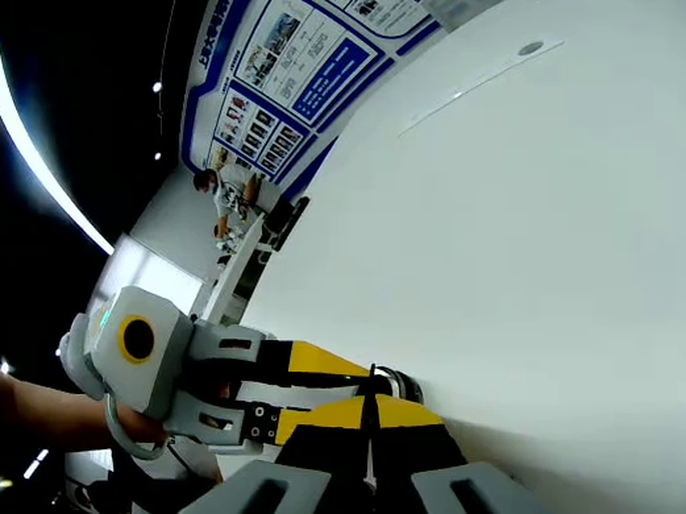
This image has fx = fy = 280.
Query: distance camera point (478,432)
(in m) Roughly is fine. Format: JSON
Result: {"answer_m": 0.1}
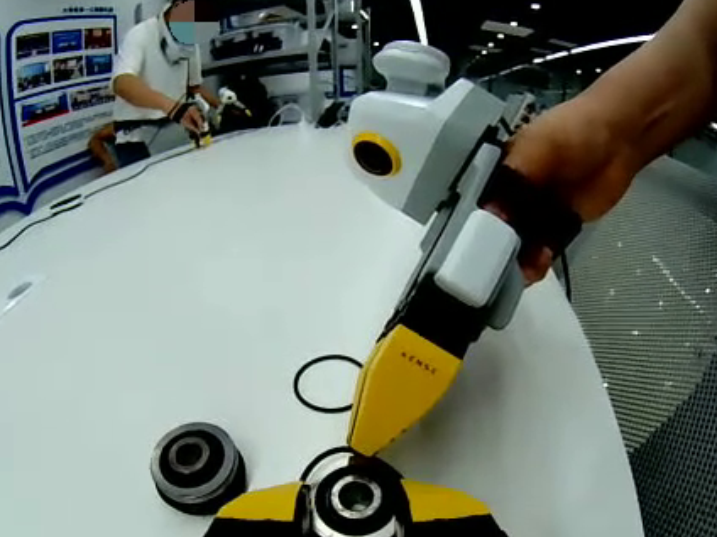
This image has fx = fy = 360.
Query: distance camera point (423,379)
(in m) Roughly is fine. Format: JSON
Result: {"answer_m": 0.1}
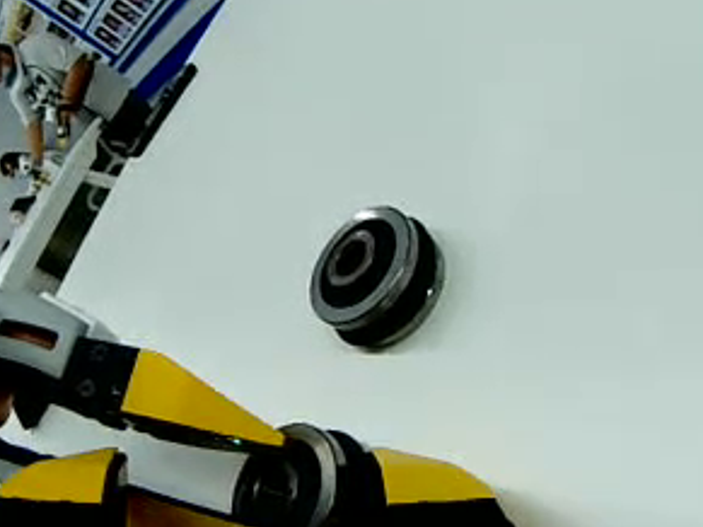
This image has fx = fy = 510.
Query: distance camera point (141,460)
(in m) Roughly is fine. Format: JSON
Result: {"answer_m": 0.2}
